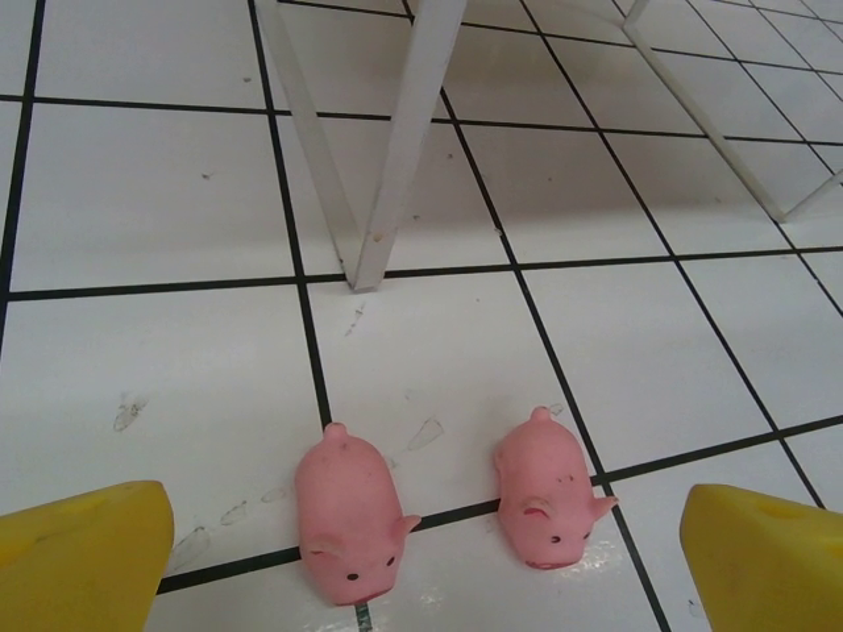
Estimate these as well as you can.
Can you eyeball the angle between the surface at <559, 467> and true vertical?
~88°.

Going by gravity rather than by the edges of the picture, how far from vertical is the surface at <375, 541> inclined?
~80°.

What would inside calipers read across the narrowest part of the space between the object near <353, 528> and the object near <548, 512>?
~34 millimeters.

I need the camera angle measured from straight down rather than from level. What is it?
~36°.

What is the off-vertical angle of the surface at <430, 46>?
~2°.

